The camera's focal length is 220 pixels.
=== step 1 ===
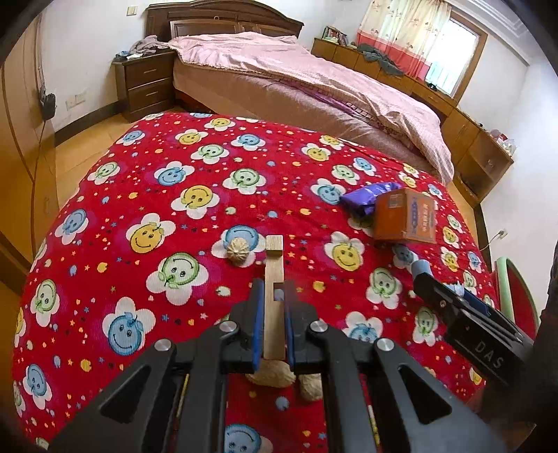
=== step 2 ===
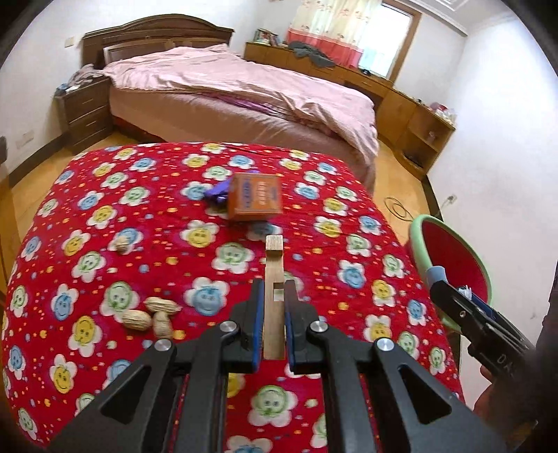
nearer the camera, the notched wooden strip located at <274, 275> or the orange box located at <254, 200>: the notched wooden strip
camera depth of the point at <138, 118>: 1041mm
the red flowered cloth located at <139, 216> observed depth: 213mm
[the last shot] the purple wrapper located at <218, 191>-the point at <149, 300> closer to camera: the point at <149, 300>
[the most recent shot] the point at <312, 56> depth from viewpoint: 2241mm
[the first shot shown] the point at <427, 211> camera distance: 156mm
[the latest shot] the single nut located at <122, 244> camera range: 176mm
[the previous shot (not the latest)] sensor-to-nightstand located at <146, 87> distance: 1072mm
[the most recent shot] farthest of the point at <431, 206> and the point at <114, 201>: the point at <431, 206>
